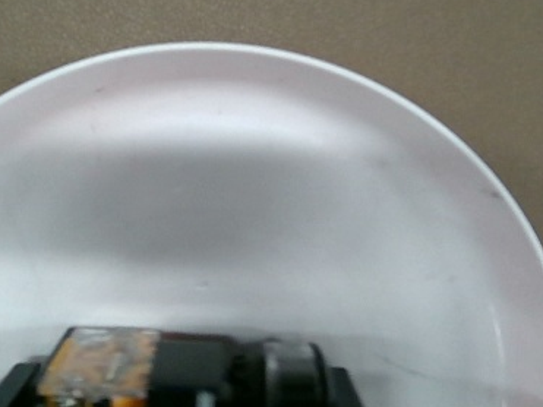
From this vantage point, how far off is the surface at (321, 75) in cm? Number only. -> 12.9
Can you measure the surface at (227, 19) to the surface at (321, 75) in cm? Number only. -> 3.2
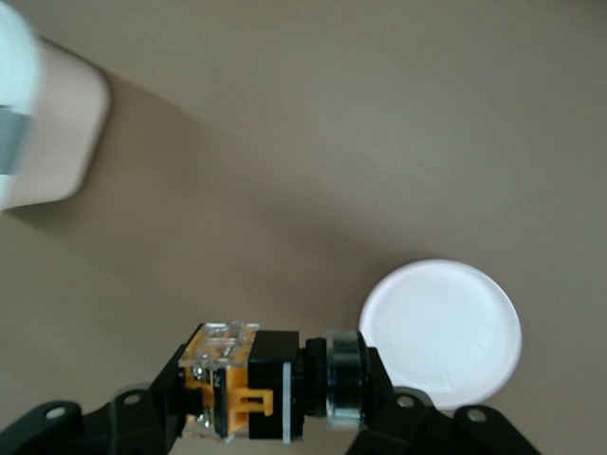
From this vantage point, how far off is the surface at (198, 378) in cm? Number only. -> 12.3
Can you measure the surface at (241, 150) to the surface at (462, 128) in cm? Number only. -> 27.1
